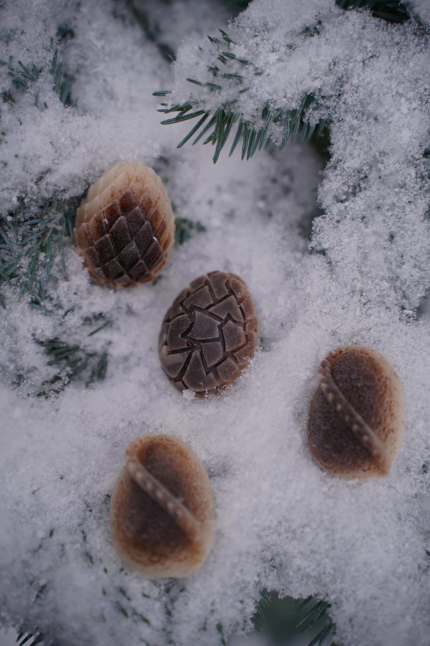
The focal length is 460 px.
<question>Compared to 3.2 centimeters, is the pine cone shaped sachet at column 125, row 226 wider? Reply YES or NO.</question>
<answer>YES</answer>
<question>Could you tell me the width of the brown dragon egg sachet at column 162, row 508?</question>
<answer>about 4.2 centimeters</answer>
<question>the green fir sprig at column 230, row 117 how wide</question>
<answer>about 4.7 centimeters</answer>
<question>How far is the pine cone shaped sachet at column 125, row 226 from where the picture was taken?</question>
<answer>about 20.2 centimeters</answer>
